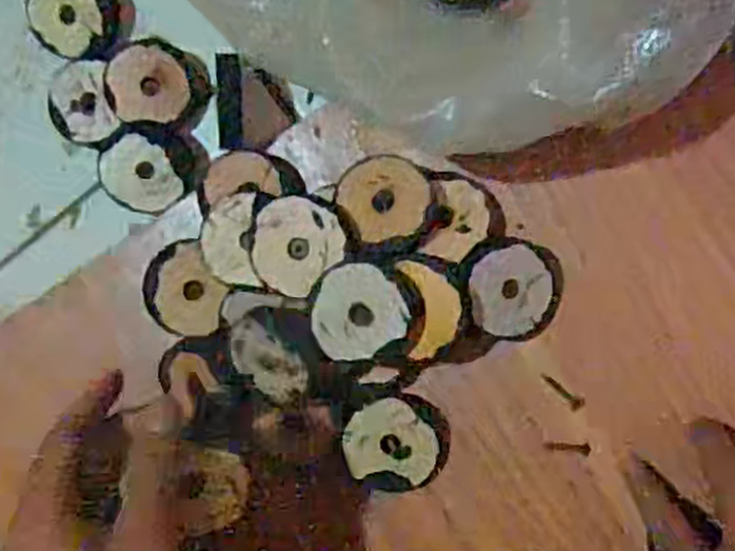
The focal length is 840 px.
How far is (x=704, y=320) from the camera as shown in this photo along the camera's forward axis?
42.1 centimetres

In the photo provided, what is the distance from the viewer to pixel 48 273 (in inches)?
19.63

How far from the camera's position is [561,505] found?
0.428 meters

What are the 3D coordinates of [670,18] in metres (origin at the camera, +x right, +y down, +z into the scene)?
(0.118, -0.100, 0.321)

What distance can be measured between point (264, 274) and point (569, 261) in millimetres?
157

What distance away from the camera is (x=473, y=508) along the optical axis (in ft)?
1.441

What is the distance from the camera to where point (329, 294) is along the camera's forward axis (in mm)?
397

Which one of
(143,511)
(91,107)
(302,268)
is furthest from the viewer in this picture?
(91,107)

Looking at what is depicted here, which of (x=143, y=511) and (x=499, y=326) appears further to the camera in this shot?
(x=499, y=326)

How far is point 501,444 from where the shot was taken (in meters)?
0.441

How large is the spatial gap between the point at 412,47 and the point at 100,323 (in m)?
0.230

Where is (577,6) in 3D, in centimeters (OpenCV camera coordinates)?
(8.5, -10.8, 33.4)

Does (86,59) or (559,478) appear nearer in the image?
(559,478)

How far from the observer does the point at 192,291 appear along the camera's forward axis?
17.74 inches

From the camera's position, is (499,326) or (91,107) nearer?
(499,326)

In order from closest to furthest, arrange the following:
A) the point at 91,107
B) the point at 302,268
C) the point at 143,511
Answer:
the point at 143,511
the point at 302,268
the point at 91,107

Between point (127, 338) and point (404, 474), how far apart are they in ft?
0.553

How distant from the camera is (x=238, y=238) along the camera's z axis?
0.425 metres

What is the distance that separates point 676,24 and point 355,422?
0.244m

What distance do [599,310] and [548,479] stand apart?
0.092m

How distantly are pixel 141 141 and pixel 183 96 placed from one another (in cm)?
3.5

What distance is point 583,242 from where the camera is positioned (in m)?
0.432

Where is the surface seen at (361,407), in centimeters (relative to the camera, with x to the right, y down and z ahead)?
(-0.3, 6.8, 43.7)
